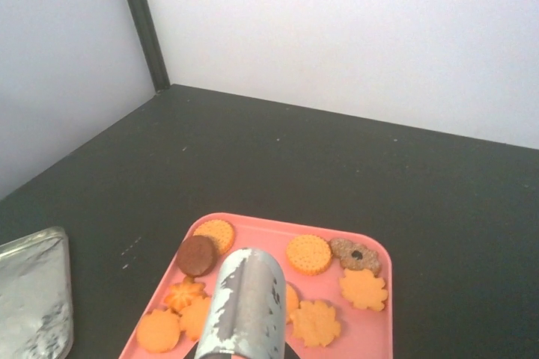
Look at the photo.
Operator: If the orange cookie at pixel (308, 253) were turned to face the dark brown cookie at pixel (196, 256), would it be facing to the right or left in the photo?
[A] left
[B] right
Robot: A
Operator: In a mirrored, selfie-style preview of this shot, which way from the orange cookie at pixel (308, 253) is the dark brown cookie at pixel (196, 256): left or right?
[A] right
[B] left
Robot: A
